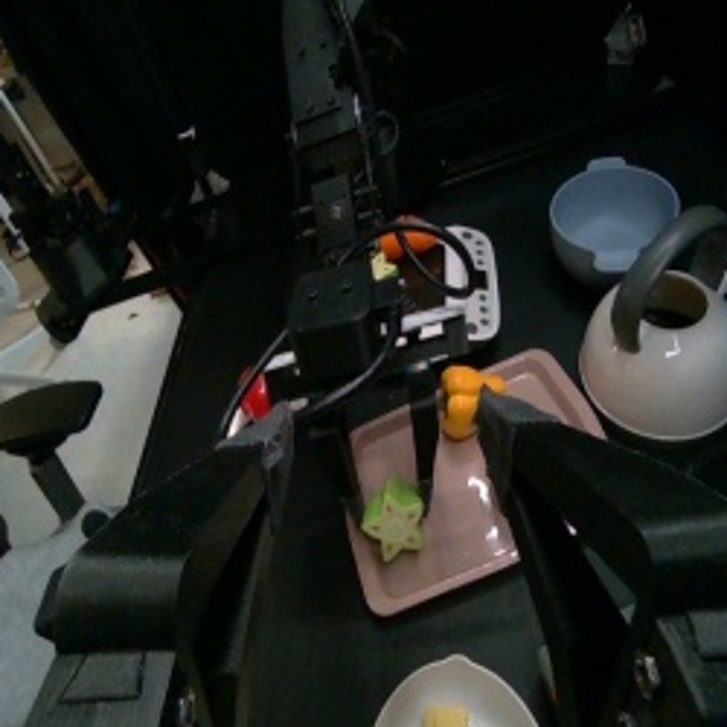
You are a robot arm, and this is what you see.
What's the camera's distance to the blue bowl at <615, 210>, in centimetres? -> 53.7 cm from the camera.
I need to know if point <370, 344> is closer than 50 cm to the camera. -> Yes.
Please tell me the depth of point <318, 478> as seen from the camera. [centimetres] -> Somewhere near 45.9 cm.
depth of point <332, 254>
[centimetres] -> Close to 30.2 cm.
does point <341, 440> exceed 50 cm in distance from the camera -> No.
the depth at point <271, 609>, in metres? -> 0.394 m, roughly.
